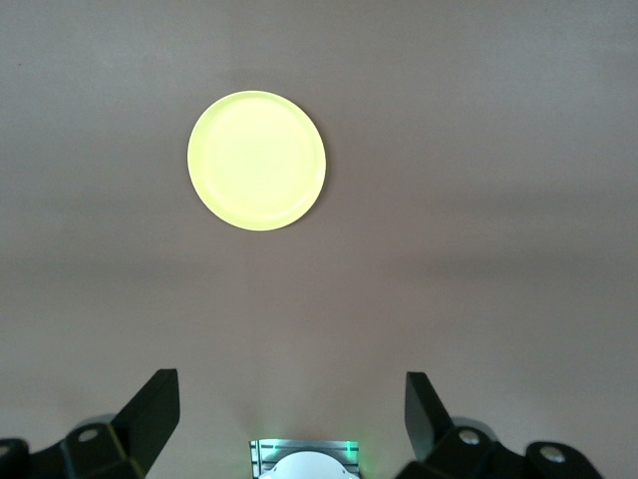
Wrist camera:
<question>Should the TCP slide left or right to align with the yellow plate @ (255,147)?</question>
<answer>left</answer>
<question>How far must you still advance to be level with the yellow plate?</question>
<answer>14.8 in</answer>
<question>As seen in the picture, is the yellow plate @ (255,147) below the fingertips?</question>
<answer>no</answer>
